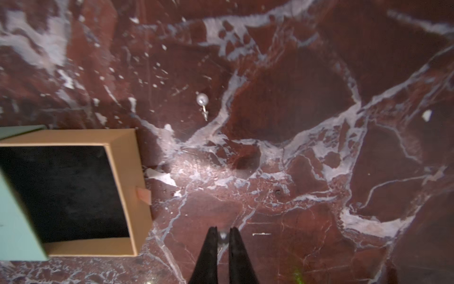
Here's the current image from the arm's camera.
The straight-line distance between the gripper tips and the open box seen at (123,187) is 72 millimeters.
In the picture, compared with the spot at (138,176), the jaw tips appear lower.
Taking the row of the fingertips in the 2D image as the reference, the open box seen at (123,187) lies above it.
